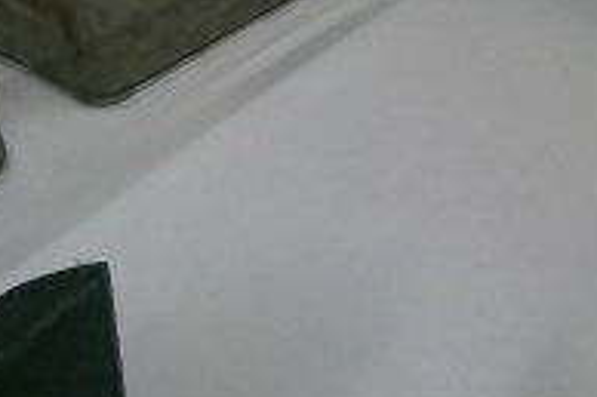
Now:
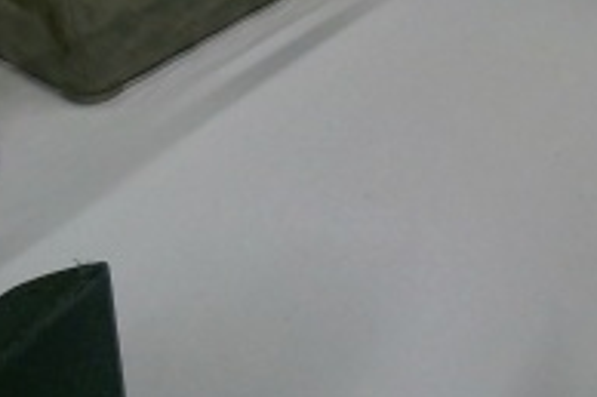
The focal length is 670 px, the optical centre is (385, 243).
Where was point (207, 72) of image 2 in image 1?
[218, 74]
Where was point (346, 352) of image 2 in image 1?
[355, 353]
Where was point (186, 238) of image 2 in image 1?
[197, 239]
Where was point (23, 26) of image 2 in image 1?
[37, 29]
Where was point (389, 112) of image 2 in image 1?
[398, 114]
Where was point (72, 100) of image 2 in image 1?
[85, 102]
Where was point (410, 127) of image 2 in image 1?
[419, 130]
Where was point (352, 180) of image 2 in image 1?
[361, 182]
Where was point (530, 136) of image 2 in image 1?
[539, 139]
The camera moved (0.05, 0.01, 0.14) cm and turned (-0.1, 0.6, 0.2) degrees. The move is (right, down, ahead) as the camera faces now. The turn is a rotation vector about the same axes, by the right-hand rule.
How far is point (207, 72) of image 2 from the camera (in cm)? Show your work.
Match in image 1: (218, 74)
Lens distortion: small
Without the rotation = (218, 74) rotated by (0.1, -0.6, -0.2) degrees = (210, 73)
Shift in x = 210 − 207 = 3 px, too small to triangulate
Depth ≈ 23.8 cm
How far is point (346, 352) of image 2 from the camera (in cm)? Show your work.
Match in image 1: (355, 353)
Lens distortion: small
Without the rotation = (355, 353) rotated by (0.1, -0.6, -0.2) degrees = (348, 352)
Shift in x = 348 − 346 = 2 px, too small to triangulate
Depth ≈ 16.4 cm
